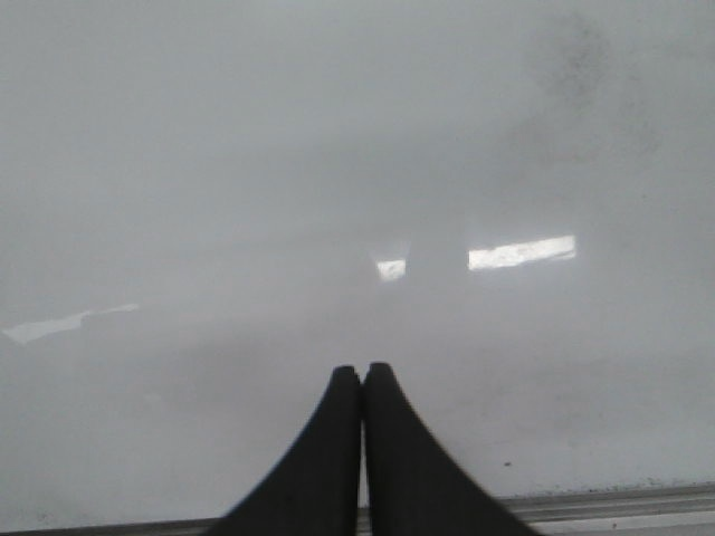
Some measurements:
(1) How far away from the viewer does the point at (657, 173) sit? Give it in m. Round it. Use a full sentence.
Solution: The camera is separated from the point at (657, 173) by 0.18 metres.
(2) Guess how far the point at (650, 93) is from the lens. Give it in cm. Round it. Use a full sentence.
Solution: The depth of the point at (650, 93) is 18 centimetres.
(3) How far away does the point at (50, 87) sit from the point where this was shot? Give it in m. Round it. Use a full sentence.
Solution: The distance between the lens and the point at (50, 87) is 0.21 metres.
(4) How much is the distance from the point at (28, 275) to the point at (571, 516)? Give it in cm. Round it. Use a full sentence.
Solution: Taking depth into account, the point at (28, 275) and the point at (571, 516) are 22 centimetres apart.
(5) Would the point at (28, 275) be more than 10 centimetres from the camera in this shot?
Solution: yes
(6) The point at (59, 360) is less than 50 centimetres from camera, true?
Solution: yes
